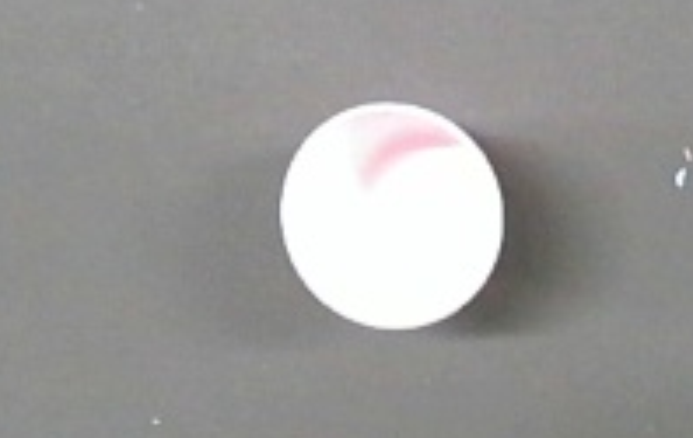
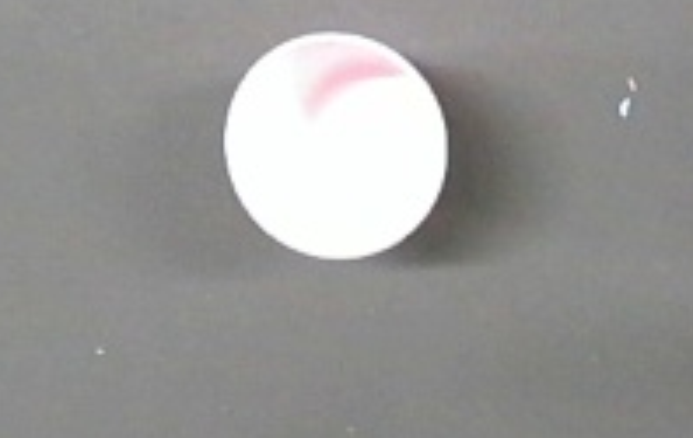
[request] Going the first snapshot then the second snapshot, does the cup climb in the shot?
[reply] yes
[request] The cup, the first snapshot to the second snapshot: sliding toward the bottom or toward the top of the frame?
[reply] toward the top
